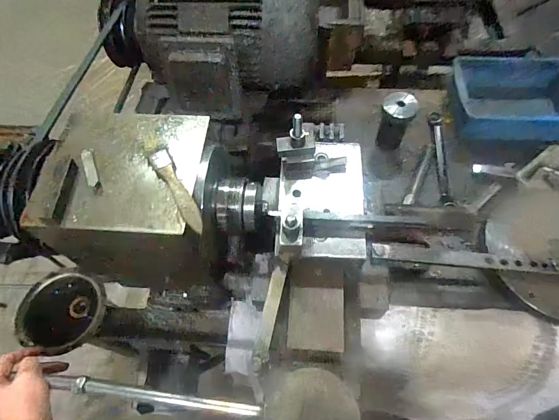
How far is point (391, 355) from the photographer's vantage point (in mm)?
564

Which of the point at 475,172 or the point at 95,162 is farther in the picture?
the point at 475,172

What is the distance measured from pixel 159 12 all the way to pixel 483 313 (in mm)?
689

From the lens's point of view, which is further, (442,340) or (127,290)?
(127,290)

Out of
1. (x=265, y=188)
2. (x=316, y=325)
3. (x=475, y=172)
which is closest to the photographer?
(x=316, y=325)

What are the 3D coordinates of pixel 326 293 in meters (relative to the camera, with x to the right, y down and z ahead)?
(0.060, 0.107, 0.459)

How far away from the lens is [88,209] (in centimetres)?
37.2

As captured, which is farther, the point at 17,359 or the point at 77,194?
the point at 17,359

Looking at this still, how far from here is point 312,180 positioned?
48.9 cm

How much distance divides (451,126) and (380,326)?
0.493 m

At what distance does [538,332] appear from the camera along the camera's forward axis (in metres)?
0.529

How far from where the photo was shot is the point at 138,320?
613mm

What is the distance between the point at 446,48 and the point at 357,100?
31.1 centimetres

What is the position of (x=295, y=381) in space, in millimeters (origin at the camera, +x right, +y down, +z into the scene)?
(18, 192, 402)

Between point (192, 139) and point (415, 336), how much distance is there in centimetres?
43.2

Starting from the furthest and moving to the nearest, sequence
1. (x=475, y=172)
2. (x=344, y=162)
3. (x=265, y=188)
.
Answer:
1. (x=475, y=172)
2. (x=265, y=188)
3. (x=344, y=162)

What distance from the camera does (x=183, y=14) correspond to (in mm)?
569

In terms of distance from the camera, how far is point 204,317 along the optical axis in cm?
61.7

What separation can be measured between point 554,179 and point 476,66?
1.064ft

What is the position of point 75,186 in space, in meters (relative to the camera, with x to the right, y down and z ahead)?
(-0.213, -0.024, 0.376)

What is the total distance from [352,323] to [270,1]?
0.485 metres

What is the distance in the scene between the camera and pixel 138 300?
609mm

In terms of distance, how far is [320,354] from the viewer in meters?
0.430
